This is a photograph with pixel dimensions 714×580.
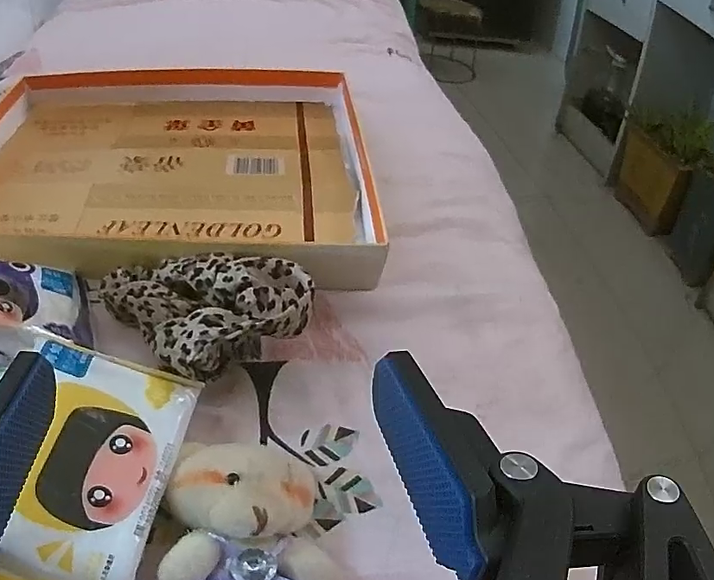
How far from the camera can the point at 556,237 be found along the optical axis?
1.288m

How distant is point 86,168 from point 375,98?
280 mm

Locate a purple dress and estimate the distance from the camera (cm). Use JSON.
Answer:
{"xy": [241, 561], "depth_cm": 16.8}

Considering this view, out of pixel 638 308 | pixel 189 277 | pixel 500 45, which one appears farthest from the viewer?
pixel 500 45

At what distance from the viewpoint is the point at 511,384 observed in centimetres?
27.2

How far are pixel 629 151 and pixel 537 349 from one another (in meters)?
1.300

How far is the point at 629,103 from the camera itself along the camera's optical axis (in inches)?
51.19

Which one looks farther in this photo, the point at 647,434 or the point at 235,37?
the point at 647,434

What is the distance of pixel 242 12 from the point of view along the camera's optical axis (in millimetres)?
642

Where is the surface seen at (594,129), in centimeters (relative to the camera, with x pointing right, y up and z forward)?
(77.3, 46.2, 151.5)

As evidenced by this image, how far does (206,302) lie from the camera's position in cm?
25.2

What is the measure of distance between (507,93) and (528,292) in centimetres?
181.3

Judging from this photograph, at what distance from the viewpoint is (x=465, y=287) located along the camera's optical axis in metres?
0.319

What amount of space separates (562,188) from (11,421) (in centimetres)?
155.7

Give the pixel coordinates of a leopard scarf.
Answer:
(219, 302)

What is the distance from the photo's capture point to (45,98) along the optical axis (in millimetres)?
405

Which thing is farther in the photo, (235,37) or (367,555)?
(235,37)

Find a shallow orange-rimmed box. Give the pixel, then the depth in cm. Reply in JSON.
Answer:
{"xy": [362, 163], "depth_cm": 35.3}

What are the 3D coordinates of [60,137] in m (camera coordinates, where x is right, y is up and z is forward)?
(-0.241, 0.124, 0.375)

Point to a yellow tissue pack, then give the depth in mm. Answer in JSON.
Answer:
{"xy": [98, 483], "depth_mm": 166}

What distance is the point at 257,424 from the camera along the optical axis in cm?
23.6
